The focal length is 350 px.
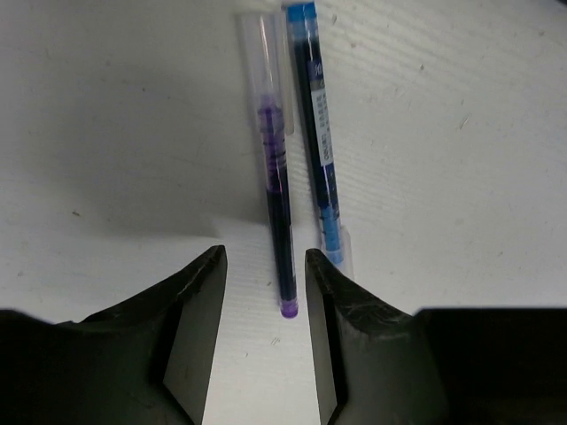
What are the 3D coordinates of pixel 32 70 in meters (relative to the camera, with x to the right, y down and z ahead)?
(-0.083, -0.050, 0.117)

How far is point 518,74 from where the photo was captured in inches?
5.64

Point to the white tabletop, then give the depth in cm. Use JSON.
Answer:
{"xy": [107, 133], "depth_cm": 13.1}

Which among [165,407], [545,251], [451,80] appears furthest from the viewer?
[545,251]

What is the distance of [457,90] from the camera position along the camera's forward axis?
0.14m

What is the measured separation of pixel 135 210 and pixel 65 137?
0.04 meters

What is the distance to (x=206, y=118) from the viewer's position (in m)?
0.13

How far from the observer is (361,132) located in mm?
146

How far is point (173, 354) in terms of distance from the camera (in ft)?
0.26

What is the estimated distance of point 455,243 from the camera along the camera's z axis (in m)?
0.19

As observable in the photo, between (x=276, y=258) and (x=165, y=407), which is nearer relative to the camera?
(x=165, y=407)

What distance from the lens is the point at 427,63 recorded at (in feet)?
0.44

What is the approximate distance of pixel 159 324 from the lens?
0.232 ft

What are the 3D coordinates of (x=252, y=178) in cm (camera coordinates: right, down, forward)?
(-1.0, -1.6, 14.9)

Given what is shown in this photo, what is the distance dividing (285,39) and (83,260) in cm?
12.9

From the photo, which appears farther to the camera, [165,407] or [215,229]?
[215,229]

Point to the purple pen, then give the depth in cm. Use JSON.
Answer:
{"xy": [276, 204], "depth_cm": 15.0}

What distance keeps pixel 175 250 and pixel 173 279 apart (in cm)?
5.9

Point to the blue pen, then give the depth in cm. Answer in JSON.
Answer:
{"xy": [318, 133], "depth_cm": 13.5}

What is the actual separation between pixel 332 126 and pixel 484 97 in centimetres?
6.7
